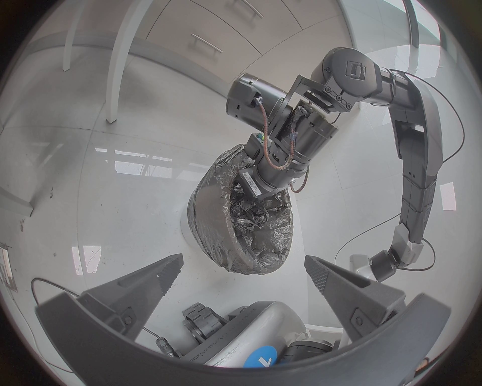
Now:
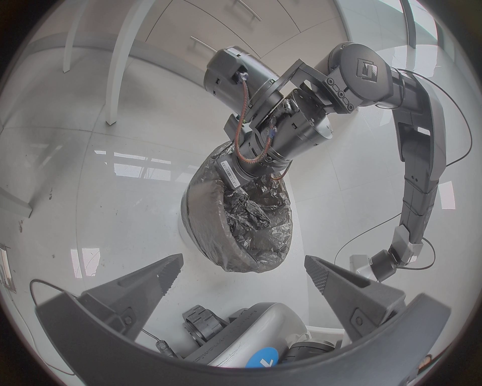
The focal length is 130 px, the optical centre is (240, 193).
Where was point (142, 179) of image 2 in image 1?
[143, 177]
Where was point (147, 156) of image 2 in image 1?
[148, 154]
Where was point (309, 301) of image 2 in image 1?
[308, 300]
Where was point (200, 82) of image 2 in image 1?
[202, 80]
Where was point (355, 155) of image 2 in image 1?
[357, 155]
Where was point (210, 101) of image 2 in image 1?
[211, 99]
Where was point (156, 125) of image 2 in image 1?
[157, 123]
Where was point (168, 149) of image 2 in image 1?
[169, 147]
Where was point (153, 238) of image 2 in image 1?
[153, 236]
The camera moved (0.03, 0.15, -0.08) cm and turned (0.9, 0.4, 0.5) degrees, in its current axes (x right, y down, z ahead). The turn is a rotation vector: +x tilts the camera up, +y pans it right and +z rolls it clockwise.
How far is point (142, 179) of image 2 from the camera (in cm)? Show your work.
In image 1: (143, 177)
Lens distortion: too large to triangulate
Estimated depth ≈ 30.8 cm
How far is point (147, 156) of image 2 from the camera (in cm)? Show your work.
In image 1: (148, 154)
Lens distortion: too large to triangulate
Estimated depth ≈ 33.0 cm
